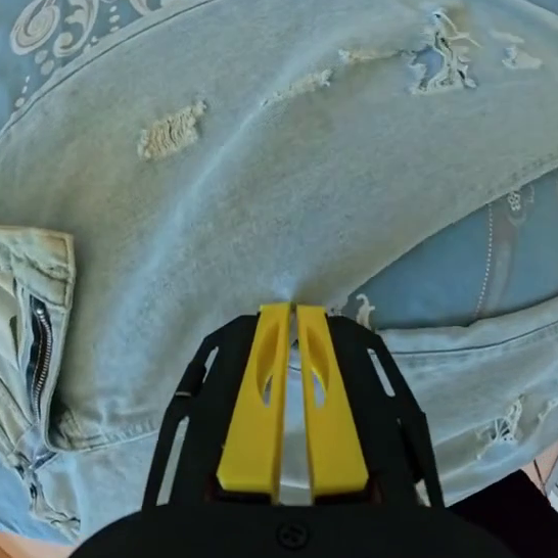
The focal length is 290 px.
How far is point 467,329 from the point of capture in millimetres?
266

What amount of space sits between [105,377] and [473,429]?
1.389 feet

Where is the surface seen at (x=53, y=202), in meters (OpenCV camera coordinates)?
(-0.209, -0.077, 0.217)

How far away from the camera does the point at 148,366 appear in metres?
0.228

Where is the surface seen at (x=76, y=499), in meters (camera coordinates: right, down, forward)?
(-0.285, 0.284, 0.254)

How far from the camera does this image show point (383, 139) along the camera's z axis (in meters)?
0.228

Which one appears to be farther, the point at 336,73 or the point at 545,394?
the point at 545,394

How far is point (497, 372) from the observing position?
268 mm

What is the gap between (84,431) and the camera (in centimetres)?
22.7

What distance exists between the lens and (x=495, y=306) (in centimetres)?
26.9

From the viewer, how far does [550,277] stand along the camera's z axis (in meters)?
0.266

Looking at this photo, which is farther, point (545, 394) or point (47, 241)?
point (545, 394)

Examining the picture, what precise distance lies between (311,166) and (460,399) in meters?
0.292

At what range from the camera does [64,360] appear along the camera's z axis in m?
0.225

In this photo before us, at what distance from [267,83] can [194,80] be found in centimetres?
6.1

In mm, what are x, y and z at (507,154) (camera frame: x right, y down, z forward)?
(244, -146, 238)

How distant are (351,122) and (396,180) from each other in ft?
0.206

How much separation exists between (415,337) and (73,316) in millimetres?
330

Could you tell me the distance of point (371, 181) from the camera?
22.9cm

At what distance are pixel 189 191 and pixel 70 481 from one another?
385 millimetres
